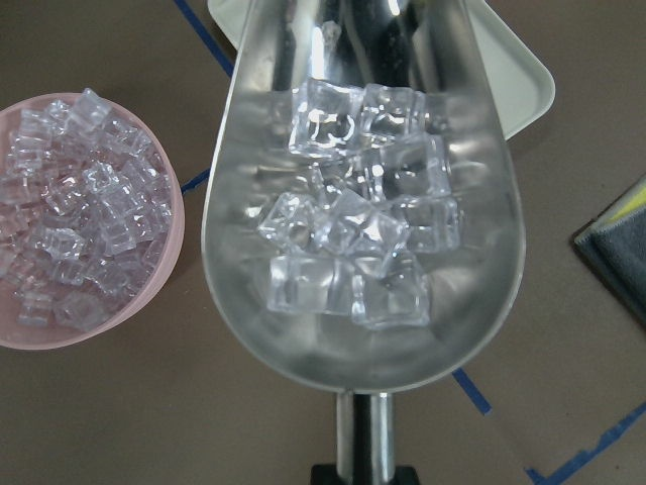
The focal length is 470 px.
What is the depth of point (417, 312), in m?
0.145
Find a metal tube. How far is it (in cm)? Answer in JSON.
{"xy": [364, 414], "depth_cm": 11.8}
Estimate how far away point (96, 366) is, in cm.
42.4
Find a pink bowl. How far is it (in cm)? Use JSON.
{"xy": [16, 335], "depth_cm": 36.3}
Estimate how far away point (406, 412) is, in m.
0.397
